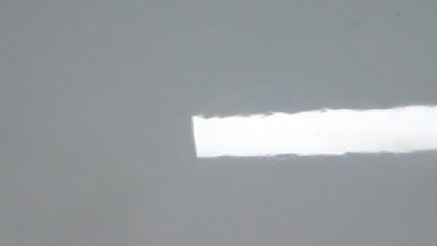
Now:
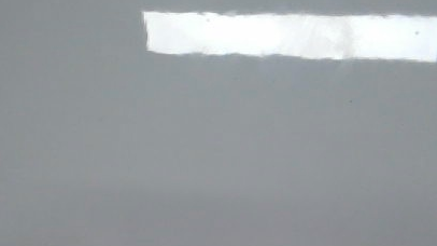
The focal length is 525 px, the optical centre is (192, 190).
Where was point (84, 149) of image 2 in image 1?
[129, 76]
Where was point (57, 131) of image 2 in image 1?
[103, 63]
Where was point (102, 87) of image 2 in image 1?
[147, 20]
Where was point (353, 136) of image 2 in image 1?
[410, 35]
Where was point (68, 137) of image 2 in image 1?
[113, 67]
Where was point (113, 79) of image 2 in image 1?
[157, 11]
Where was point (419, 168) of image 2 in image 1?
out of view
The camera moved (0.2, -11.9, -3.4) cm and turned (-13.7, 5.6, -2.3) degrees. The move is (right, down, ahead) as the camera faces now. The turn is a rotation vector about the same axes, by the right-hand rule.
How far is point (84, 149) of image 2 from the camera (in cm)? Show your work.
Same point in image 1: (129, 76)
Lens distortion: small
With the camera's turn undone = (129, 76) rotated by (13.7, -5.6, 2.3) degrees = (76, -73)
Parallax in y = -73 - 149 = -222 px
Pixels from centre = -73 - 190 = -263 px
Depth = (focal length × move down - pixels from centre × move ahead) / parallax = (525 × (-11.9) - (-263) × (-3.4)) / (-222) = (-6247.5 - 894.2) / (-222) = -7141.7 / (-222) = 32.2 cm
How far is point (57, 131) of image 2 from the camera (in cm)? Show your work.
Same point in image 1: (103, 63)
Lens distortion: small
With the camera's turn undone = (103, 63) rotated by (13.7, -5.6, 2.3) degrees = (46, -91)
Parallax in y = -91 - 131 = -222 px
Pixels from centre = -91 - 190 = -281 px
Depth = (focal length × move down - pixels from centre × move ahead) / parallax = (525 × (-11.9) - (-281) × (-3.4)) / (-222) = (-6247.5 - 955.4) / (-222) = -7202.9 / (-222) = 32.4 cm
